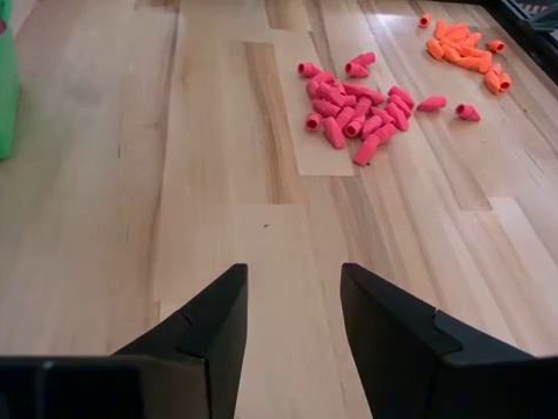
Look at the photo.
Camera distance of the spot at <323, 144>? about 291 millimeters
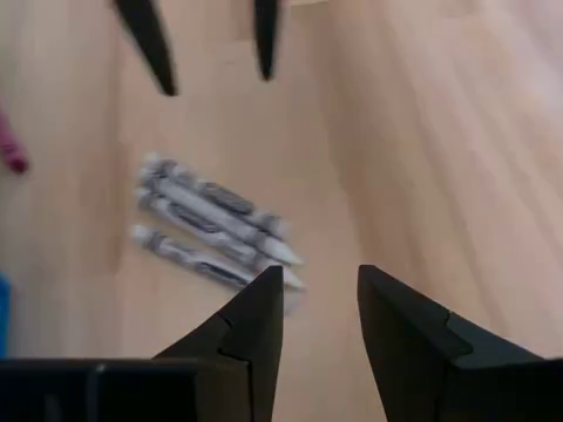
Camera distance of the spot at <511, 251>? about 173 millimeters
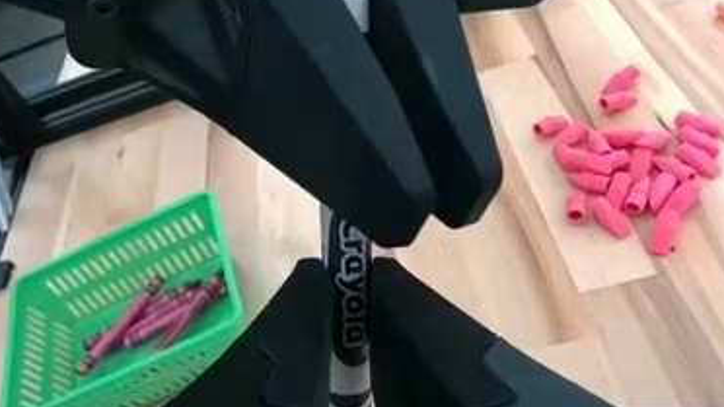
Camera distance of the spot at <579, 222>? about 389 millimeters
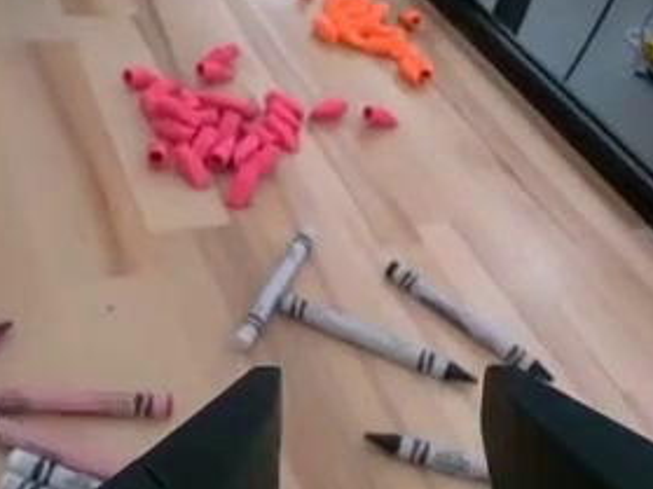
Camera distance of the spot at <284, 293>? about 343 millimeters
